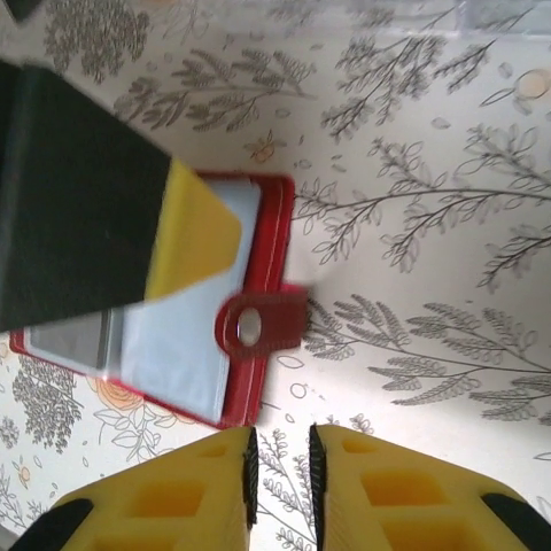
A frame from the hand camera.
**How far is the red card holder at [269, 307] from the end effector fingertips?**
0.059m

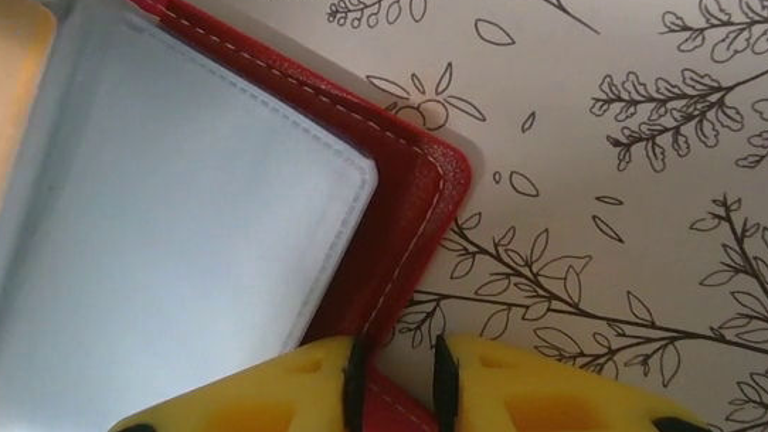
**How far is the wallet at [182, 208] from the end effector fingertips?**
0.045m

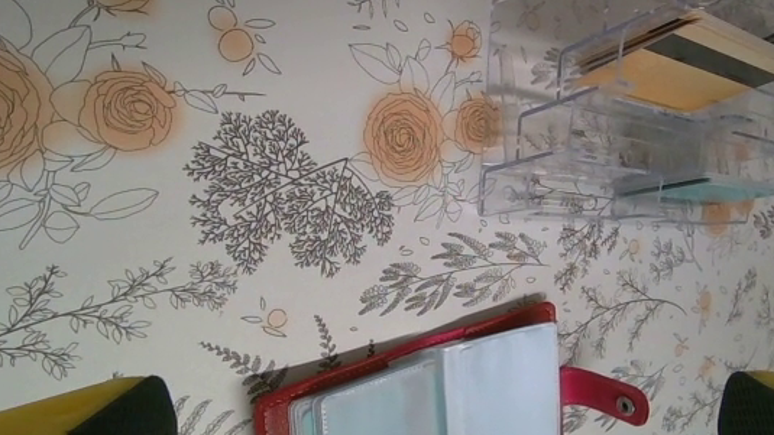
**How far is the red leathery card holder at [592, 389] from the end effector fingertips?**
0.231m

